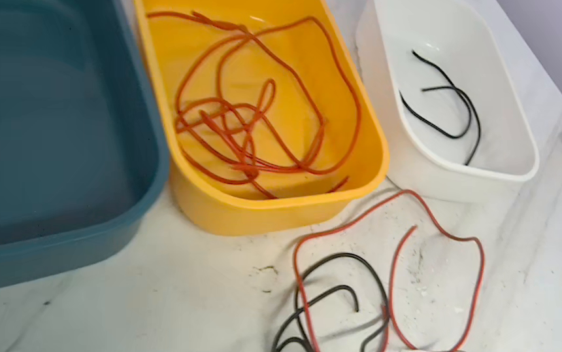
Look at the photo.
> Say the depth of the point at (332,340).
approx. 31.4 cm
> Compute the depth of the point at (267,296) in camera coordinates.
approx. 31.7 cm
> What's the depth of the point at (82,12) in this frame?
approx. 38.2 cm
> Camera-to-point at (196,286) range?
approx. 30.7 cm
> What is the true 3D distance from the point at (267,296) to the point at (401,129)?
approx. 16.9 cm
